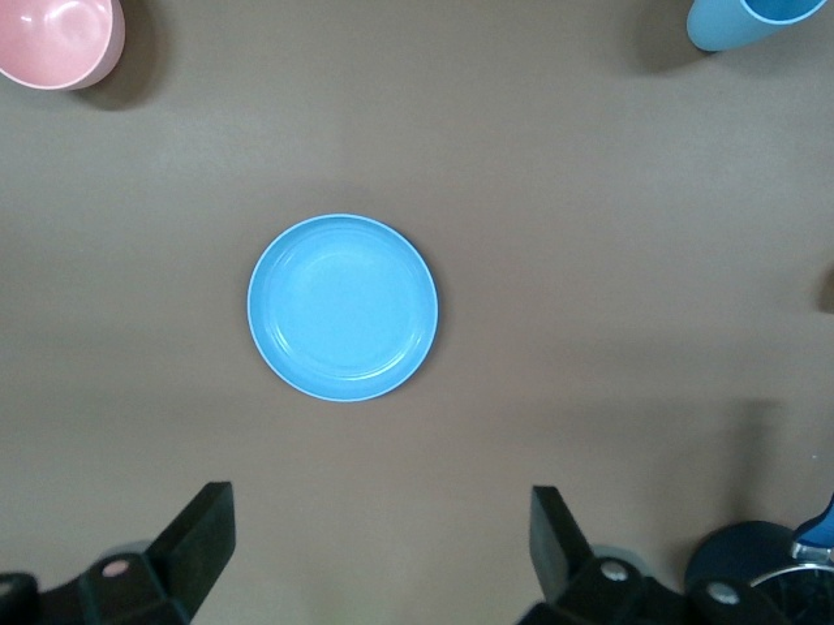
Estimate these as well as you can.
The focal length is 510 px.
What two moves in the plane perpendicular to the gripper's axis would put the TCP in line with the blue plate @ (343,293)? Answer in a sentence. The gripper should go 6.8 centimetres left and 3.8 centimetres up.
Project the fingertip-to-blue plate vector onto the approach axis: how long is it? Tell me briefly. Approx. 38.9 centimetres.
